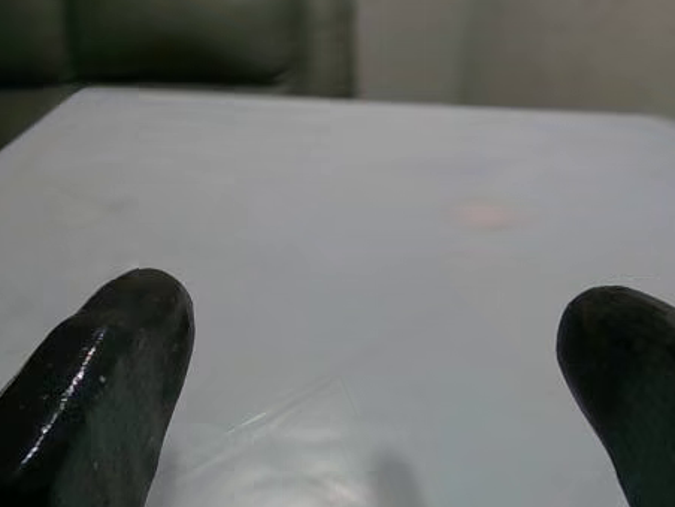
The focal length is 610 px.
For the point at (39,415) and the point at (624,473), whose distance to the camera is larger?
The point at (624,473).
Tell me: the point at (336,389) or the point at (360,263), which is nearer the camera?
The point at (336,389).
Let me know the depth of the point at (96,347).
7.1 cm.
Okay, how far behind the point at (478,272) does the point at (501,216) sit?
8.7 cm.
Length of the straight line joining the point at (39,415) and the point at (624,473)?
7.6 cm.
